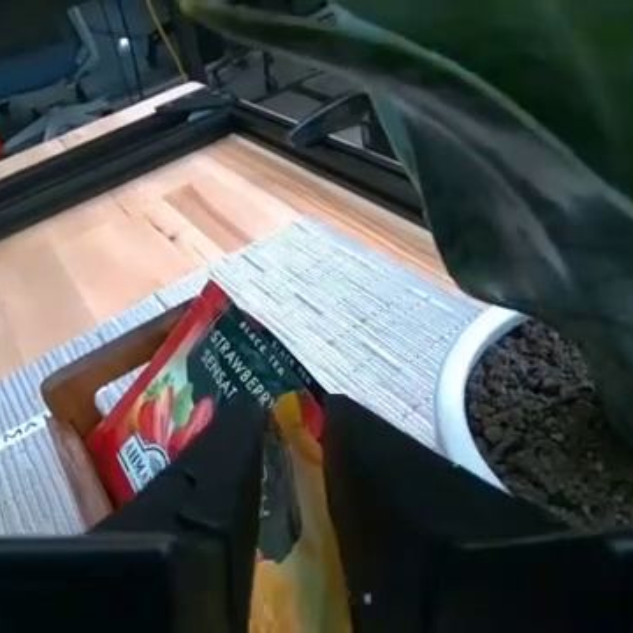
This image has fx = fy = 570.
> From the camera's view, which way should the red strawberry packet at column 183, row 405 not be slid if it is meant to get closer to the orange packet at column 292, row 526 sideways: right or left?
left
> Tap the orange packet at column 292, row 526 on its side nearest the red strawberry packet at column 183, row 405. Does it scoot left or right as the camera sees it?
right
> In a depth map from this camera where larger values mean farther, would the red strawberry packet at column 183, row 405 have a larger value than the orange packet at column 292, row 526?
yes
